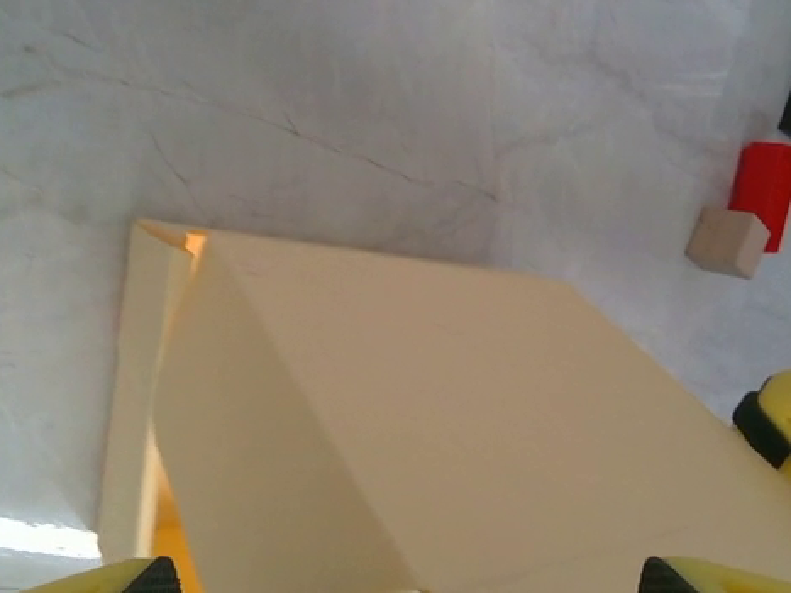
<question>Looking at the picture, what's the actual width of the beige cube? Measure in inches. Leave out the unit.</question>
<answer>1.6</answer>
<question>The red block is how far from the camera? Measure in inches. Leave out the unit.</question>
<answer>15.3</answer>
